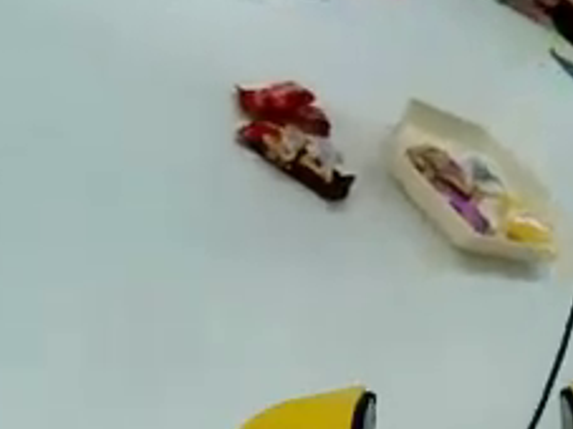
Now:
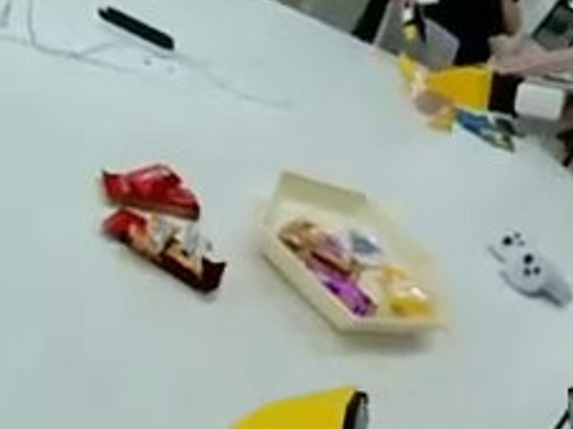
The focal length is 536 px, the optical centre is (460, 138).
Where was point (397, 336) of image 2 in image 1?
[512, 261]
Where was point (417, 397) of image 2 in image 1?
[529, 321]
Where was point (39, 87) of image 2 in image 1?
[170, 10]
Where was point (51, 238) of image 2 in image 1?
[185, 141]
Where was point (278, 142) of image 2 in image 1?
[403, 75]
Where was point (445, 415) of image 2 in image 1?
[553, 340]
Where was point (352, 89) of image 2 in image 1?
[471, 35]
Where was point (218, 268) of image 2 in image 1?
[347, 180]
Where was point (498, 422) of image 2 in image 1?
out of view
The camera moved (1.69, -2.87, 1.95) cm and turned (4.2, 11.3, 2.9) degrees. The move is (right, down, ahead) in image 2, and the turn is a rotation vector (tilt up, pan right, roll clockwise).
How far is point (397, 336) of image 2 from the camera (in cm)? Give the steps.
In image 1: (512, 261)
Lens distortion: too large to triangulate
Estimated depth ~ 45.8 cm
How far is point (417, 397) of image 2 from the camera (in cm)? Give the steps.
In image 1: (529, 321)
Lens distortion: too large to triangulate
Estimated depth ~ 39.8 cm
